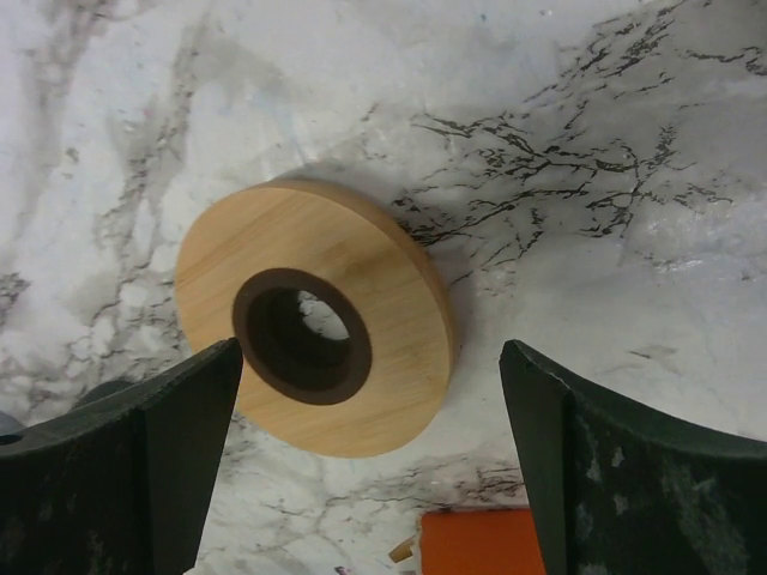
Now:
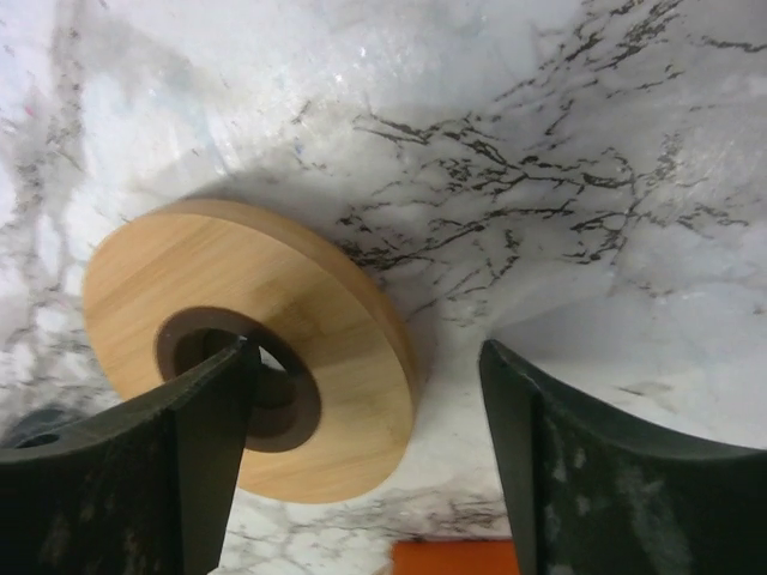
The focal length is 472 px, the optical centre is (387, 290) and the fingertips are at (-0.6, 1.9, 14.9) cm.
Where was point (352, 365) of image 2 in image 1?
[401, 318]
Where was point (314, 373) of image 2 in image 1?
[368, 326]
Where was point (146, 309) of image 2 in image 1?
[230, 272]
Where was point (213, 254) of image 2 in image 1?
[293, 221]
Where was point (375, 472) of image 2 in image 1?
[412, 423]
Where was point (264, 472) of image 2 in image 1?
[314, 427]
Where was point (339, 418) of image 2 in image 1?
[386, 370]
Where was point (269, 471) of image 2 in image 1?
[318, 425]
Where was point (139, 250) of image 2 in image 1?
[232, 220]
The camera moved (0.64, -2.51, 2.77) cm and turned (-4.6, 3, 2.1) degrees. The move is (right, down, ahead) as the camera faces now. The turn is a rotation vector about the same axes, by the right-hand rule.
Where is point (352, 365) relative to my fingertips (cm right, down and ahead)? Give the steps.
Match in image 1: (401, 318)
Lens distortion: small
With the camera's turn undone = (401, 318) rotated by (4.6, -3, -2.1) degrees = (377, 280)
Disparity in y = 280 - 365 = -85 px
Pixels from centre = 280 - 290 = -10 px
Depth = (focal length * move down - pixels from centre * move ahead) / disparity = (472 * (-2.51) - (-10) * 2.77) / (-85) = (-1184.72 - (-27.7)) / (-85) = -1157.02 / (-85) = 13.6 cm
Right of the camera = (x - centre x) * depth / focal length = (352 - 387) * 13.6 / 472 = -1.0 cm
Down from the camera = (y - centre y) * depth / focal length = (365 - 290) * 13.6 / 472 = 2.2 cm
Offset = (right, down, depth) - fingertips = (-1.0, 2.2, 13.6) - (-0.6, 1.9, 14.9) = (-0.4, 0.3, -1.3) cm
Between the fingers? yes
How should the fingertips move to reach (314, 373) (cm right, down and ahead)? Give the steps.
Match in image 1: (368, 326)
Lens distortion: small
With the camera's turn undone = (368, 326) rotated by (4.6, -3, -2.1) degrees = (344, 289)
Disparity in y = 289 - 373 = -84 px
Pixels from centre = 289 - 290 = -1 px
Depth = (focal length * move down - pixels from centre * move ahead) / disparity = (472 * (-2.51) - (-1) * 2.77) / (-84) = (-1184.72 - (-2.77)) / (-84) = -1181.95 / (-84) = 14.1 cm
Right of the camera = (x - centre x) * depth / focal length = (314 - 387) * 14.1 / 472 = -2.2 cm
Down from the camera = (y - centre y) * depth / focal length = (373 - 290) * 14.1 / 472 = 2.5 cm
Offset = (right, down, depth) - fingertips = (-2.2, 2.5, 14.1) - (-0.6, 1.9, 14.9) = (-1.6, 0.6, -0.8) cm
Between the fingers? yes
